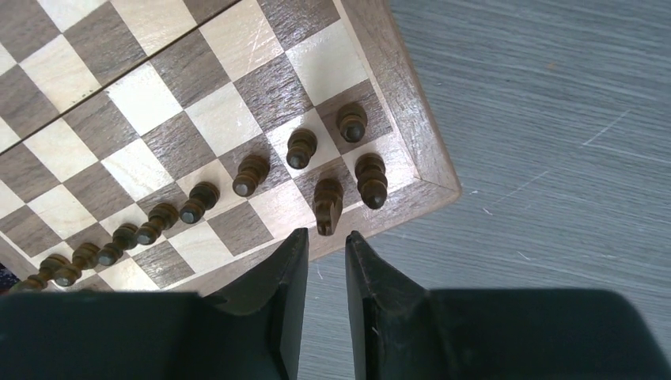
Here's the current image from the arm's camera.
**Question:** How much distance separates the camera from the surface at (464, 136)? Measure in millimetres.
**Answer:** 205 mm.

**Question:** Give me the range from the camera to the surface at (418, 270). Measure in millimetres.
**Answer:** 249 mm.

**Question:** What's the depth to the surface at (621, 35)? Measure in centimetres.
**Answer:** 17.8 cm.

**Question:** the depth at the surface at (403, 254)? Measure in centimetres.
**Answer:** 24.3 cm.

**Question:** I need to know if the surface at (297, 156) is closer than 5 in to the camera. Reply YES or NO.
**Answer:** NO.

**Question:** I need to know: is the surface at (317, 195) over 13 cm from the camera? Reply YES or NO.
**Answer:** YES.

